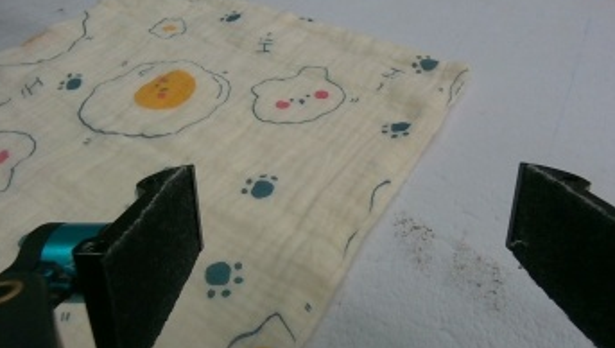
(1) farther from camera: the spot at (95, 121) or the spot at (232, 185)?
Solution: The spot at (95, 121).
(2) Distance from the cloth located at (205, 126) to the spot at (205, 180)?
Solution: 40 millimetres.
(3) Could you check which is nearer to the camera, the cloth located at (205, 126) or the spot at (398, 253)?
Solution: The spot at (398, 253).
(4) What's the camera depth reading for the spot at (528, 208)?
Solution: 90 millimetres.
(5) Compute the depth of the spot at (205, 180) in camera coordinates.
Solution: 192 millimetres.
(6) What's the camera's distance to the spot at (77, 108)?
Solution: 233 millimetres.
